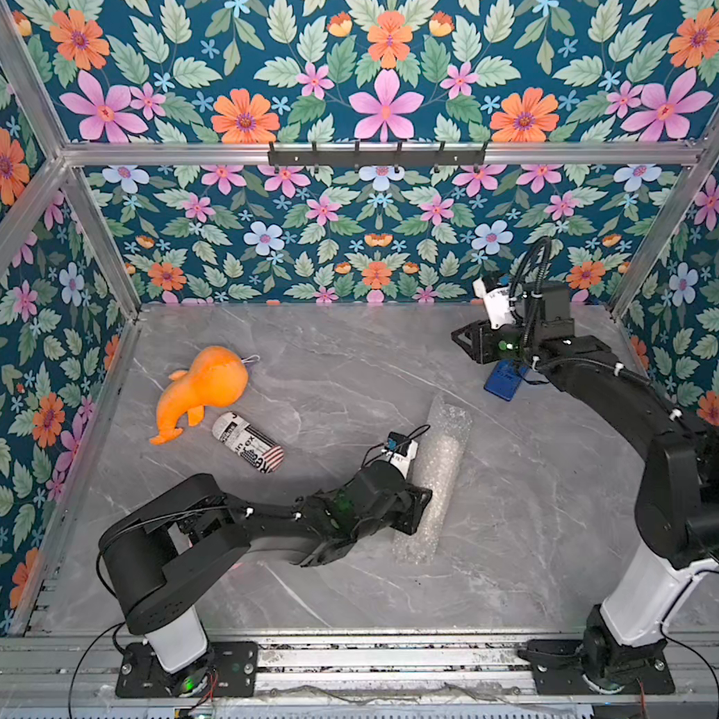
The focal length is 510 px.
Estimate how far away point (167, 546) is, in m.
0.488
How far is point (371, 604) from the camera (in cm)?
81.7
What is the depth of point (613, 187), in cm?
102.4
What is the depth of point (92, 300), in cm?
111.2
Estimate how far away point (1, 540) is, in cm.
82.9
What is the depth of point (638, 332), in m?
1.205
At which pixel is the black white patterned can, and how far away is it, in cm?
(240, 437), 96.7 cm
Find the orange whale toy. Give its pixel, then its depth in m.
(219, 378), 1.012 m
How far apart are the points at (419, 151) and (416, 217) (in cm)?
16.9
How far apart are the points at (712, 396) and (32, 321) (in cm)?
126.7
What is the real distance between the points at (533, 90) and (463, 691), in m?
0.964
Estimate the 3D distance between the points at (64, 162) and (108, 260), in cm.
24.2
